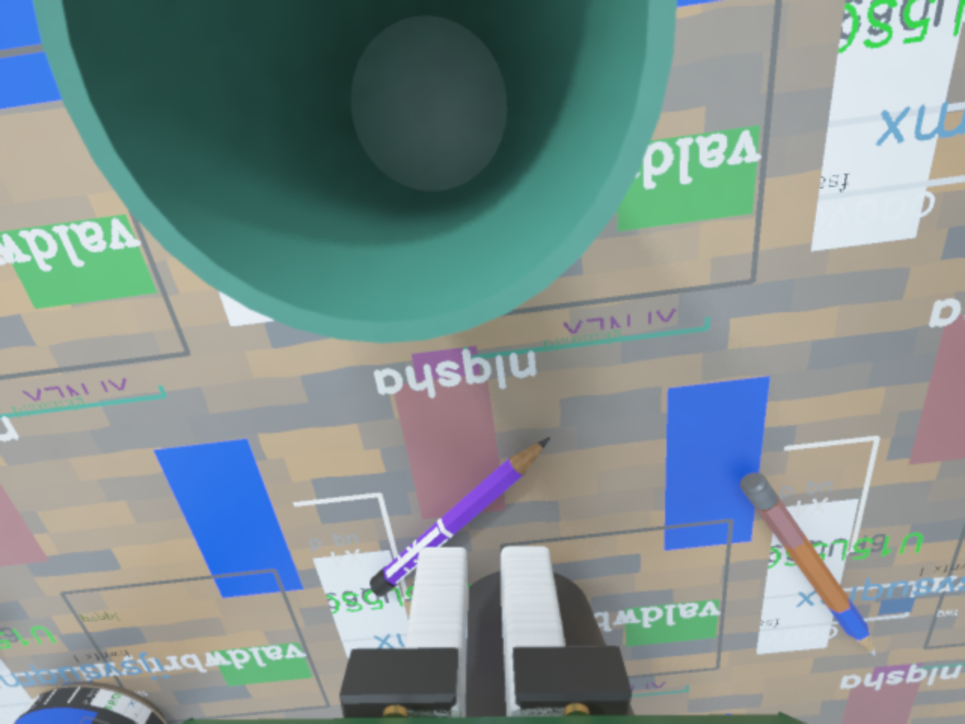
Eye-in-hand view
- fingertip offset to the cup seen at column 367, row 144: Left by 3.2 centimetres, up by 11.7 centimetres and forward by 3.8 centimetres
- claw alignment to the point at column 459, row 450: Left by 0.9 centimetres and up by 1.6 centimetres
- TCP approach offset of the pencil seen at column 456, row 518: 3.5 centimetres
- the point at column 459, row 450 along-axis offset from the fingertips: 4.3 centimetres
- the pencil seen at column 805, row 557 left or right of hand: Right
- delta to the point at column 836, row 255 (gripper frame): Right by 10.9 centimetres, up by 8.6 centimetres and forward by 4.3 centimetres
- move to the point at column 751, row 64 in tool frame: Right by 7.2 centimetres, up by 13.7 centimetres and forward by 4.2 centimetres
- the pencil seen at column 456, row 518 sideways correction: Left by 1.0 centimetres
